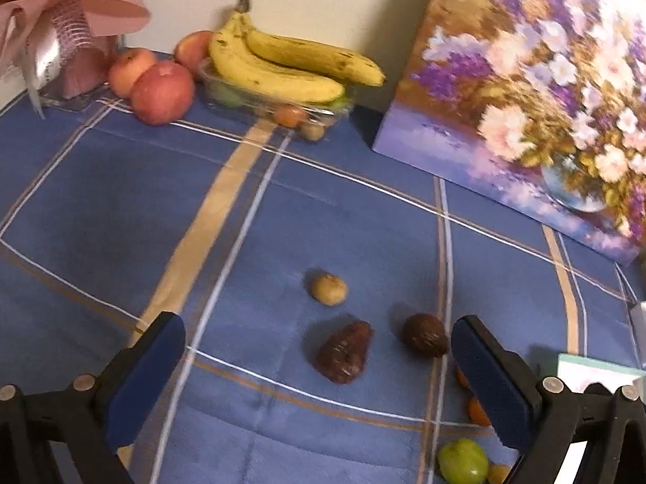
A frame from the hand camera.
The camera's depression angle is 54°.
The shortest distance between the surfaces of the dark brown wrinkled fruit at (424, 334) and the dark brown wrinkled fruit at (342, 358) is 0.03 metres.
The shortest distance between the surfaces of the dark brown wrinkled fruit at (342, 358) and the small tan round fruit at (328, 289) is 0.02 metres.
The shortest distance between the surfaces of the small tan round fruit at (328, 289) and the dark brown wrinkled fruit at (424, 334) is 0.05 metres.
